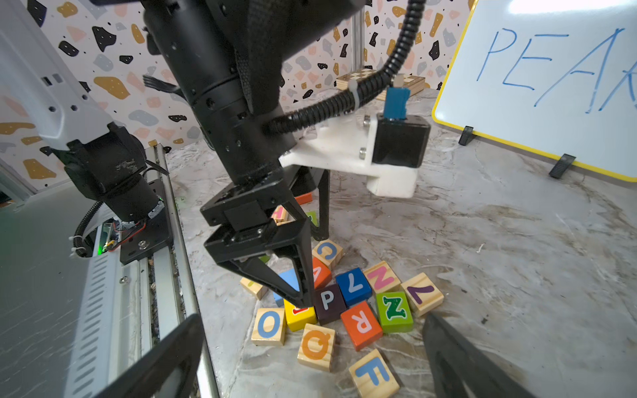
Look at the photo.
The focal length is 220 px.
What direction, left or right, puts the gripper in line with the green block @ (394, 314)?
Right

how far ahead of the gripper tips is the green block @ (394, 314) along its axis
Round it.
Around 0.08 metres

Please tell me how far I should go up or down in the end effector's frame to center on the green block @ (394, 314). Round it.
0.10 metres down

